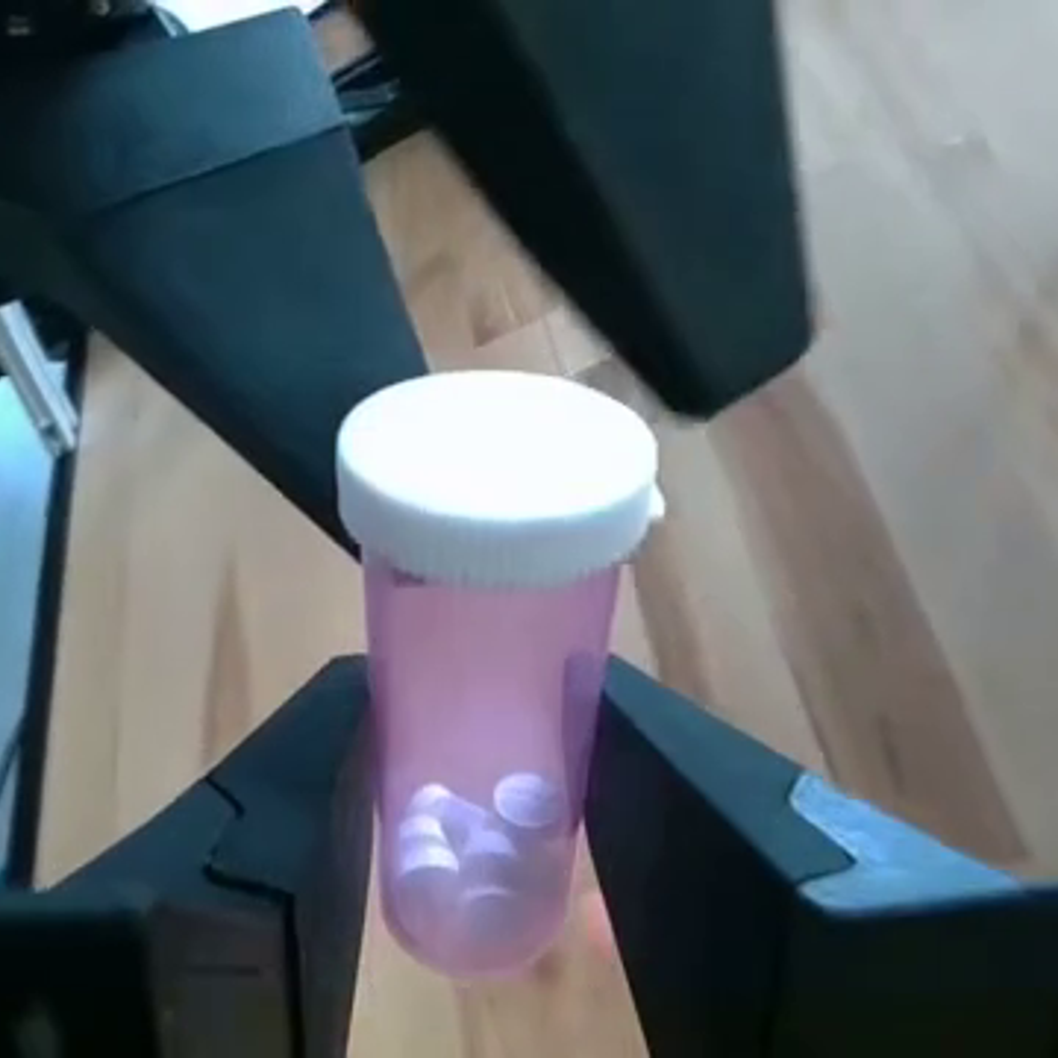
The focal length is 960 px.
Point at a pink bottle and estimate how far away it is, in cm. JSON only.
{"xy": [498, 459], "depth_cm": 7.9}
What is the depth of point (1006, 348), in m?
0.325
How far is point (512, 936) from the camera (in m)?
0.100
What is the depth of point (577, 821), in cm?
9.9
